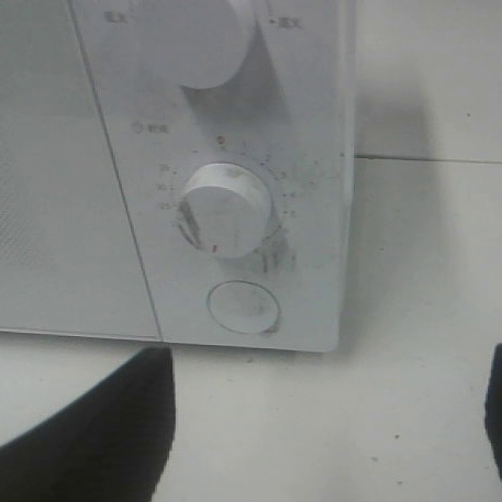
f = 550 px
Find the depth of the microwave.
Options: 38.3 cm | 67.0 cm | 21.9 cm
21.9 cm
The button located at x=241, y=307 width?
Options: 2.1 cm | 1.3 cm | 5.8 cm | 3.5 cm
3.5 cm
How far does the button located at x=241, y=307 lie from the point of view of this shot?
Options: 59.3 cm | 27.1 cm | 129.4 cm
27.1 cm
